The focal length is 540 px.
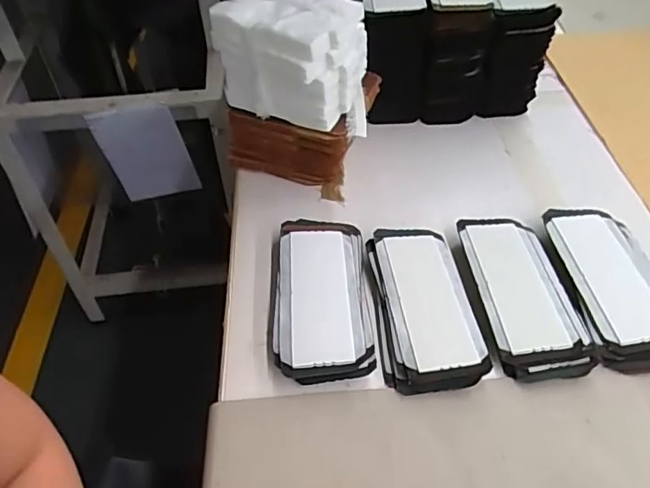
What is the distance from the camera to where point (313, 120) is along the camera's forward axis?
0.535 meters

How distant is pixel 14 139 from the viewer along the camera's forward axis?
2.997 ft

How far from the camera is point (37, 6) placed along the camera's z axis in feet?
3.369

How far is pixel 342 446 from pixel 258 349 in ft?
0.350

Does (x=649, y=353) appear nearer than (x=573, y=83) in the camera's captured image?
Yes

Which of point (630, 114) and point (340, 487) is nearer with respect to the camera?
point (340, 487)

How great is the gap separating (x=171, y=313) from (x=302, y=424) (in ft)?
3.047

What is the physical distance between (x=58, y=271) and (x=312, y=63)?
2.891ft

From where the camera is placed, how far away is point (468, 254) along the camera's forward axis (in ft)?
1.732

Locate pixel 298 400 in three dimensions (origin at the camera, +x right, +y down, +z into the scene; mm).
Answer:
(-22, 128, 444)

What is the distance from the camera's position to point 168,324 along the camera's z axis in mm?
1303

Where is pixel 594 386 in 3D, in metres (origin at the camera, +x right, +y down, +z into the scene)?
(0.224, 0.118, 0.445)

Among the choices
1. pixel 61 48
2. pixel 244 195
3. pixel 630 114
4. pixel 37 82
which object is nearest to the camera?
pixel 244 195

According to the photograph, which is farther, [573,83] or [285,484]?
[573,83]

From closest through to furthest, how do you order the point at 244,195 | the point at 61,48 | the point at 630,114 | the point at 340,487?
the point at 340,487 → the point at 244,195 → the point at 630,114 → the point at 61,48

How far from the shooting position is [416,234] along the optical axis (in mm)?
546

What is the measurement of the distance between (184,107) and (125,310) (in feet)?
1.918

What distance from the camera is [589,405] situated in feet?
1.431

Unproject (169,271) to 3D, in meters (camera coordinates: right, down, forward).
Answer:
(-0.356, 0.063, 1.236)

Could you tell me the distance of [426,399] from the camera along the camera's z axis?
44.1 centimetres

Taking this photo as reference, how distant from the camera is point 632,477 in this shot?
1.312 feet

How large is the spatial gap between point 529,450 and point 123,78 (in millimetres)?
980

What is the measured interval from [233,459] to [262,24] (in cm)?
38.2
